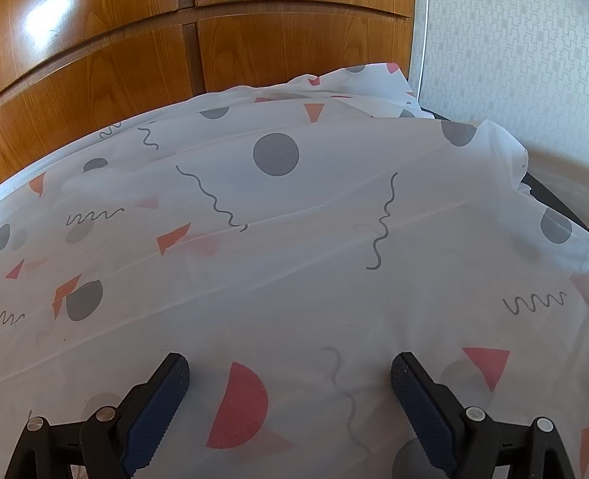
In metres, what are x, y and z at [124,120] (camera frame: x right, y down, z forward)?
(-0.231, -0.172, 0.311)

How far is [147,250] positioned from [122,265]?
19mm

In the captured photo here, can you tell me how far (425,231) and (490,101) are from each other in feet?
1.17

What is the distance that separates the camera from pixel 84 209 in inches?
8.09

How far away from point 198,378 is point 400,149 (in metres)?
0.18

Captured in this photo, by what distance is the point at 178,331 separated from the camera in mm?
120

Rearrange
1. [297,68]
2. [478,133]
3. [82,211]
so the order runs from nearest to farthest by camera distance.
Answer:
1. [478,133]
2. [82,211]
3. [297,68]

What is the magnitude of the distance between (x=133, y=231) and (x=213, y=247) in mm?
71

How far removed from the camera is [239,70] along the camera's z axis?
0.35 metres

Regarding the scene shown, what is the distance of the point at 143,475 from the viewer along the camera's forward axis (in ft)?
0.23

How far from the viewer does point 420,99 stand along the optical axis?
459mm

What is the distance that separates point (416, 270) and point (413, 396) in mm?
79

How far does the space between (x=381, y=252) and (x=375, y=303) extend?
0.04 metres

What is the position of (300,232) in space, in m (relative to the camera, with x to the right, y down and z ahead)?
(0.004, -0.004, 0.168)

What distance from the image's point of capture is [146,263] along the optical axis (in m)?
0.15

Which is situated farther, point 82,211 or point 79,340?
point 82,211

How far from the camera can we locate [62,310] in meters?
0.13

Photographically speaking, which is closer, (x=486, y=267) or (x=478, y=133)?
(x=486, y=267)

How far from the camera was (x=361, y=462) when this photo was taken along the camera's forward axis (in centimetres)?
7.7

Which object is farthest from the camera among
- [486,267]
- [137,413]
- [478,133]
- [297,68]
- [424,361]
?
[297,68]

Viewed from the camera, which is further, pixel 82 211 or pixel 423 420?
pixel 82 211

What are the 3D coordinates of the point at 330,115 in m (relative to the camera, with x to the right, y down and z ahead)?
(0.039, -0.135, 0.282)

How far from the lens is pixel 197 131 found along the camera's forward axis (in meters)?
0.25
